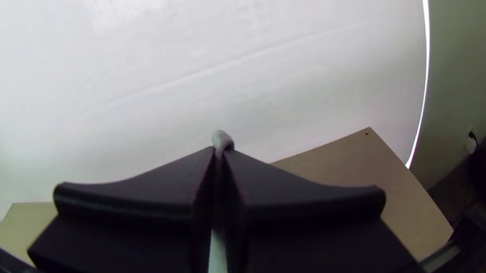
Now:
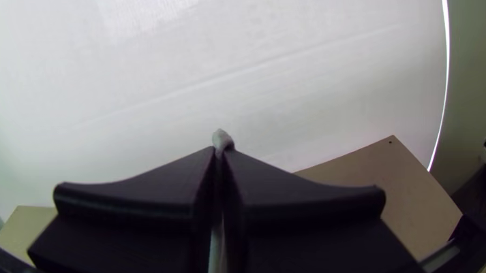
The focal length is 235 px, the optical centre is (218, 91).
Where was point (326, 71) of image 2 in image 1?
[311, 60]
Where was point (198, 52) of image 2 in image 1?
[183, 42]
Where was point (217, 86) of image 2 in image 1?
[202, 74]
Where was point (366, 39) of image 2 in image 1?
[352, 29]
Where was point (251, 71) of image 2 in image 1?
[236, 59]
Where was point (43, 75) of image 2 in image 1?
[33, 67]
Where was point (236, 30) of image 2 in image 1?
[221, 19]
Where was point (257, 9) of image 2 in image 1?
out of view
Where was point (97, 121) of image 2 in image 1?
[87, 110]
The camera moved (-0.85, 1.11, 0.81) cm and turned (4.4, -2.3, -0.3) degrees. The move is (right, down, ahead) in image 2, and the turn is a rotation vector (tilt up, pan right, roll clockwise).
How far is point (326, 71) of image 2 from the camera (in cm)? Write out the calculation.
Same point in image 1: (311, 60)
Lens distortion: too large to triangulate
Depth by eye ≈ 40.1 cm
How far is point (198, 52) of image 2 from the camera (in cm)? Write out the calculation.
Same point in image 1: (183, 42)
Lens distortion: small
With the camera's turn undone = (183, 42) rotated by (-4.4, 2.3, 0.3) degrees = (193, 61)
Shift in y = 61 − 52 = 9 px, too small to triangulate
Depth by eye ≈ 39.1 cm
